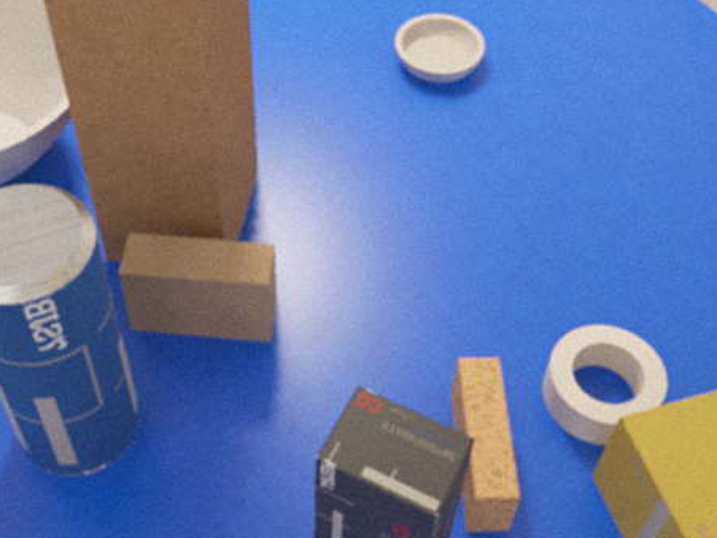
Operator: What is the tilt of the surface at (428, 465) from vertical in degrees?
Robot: 90
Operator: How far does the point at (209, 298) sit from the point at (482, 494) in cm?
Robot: 14.7
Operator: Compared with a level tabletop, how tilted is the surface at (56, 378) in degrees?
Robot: 90
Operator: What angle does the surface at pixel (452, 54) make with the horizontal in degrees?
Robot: 0
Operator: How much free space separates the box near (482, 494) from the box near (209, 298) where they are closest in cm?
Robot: 8.6
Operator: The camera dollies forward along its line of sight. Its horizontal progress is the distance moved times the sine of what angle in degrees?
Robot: 37
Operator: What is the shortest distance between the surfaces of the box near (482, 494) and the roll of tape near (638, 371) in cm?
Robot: 2.5
